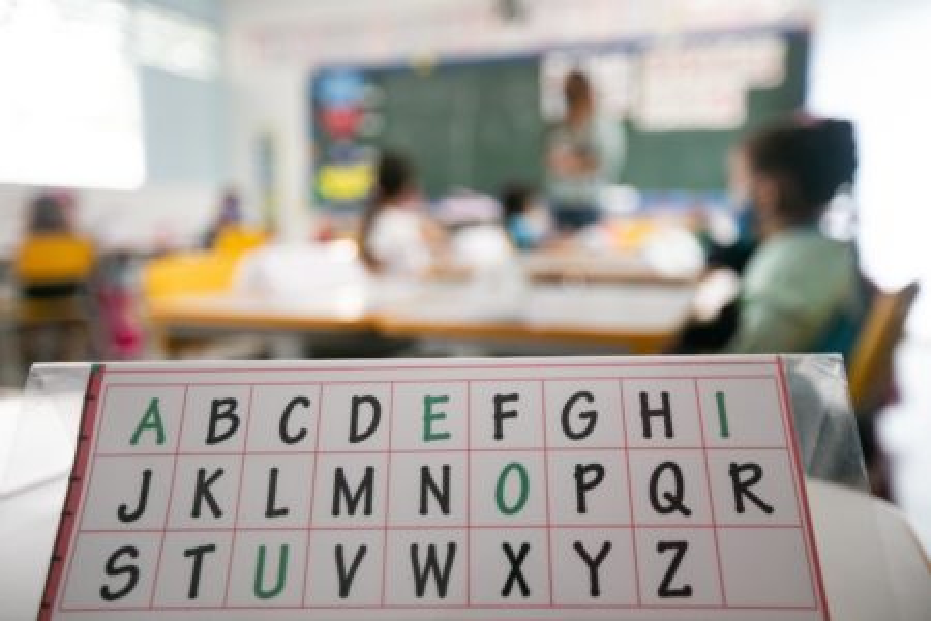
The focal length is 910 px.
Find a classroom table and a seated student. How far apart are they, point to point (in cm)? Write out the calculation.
Classroom table: pixel (452, 311), depth ≈ 311.8 cm
Seated student: pixel (795, 243), depth ≈ 262.8 cm
Offset in the image plane ≈ 102.3 cm
Depth offset = 311.8 - 262.8 = 49.0 cm
Total distance = √(offset in the image plane² + depth offset²) = √(102.3² + 49.0²) = 113.4 cm
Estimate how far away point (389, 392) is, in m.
1.29
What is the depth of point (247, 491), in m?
1.25
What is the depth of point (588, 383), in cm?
128.3
